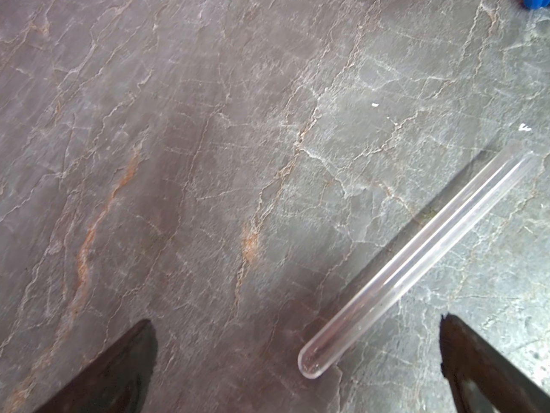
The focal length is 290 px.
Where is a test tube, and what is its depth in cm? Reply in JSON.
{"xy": [512, 163], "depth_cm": 15.2}
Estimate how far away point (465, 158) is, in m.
0.158
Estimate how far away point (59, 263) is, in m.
0.188
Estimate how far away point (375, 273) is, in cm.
14.7
